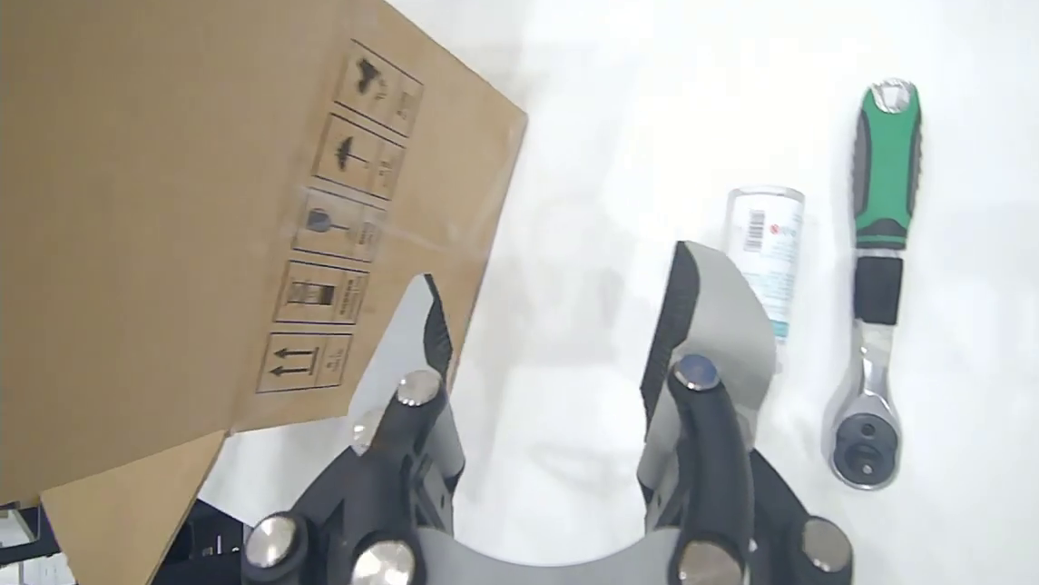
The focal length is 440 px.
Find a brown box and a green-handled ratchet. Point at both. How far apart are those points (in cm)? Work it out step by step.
Brown box: pixel (236, 154), depth ≈ 17.5 cm
Green-handled ratchet: pixel (865, 437), depth ≈ 19.9 cm
Gap across the image ≈ 30.0 cm
Depth gap = 19.9 - 17.5 = 2.4 cm
Distance = √(gap across the image² + depth gap²) = √(30.0² + 2.4²) = 30.1 cm
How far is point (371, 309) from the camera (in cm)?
26.3
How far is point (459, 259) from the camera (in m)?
0.317
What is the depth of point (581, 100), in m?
0.325
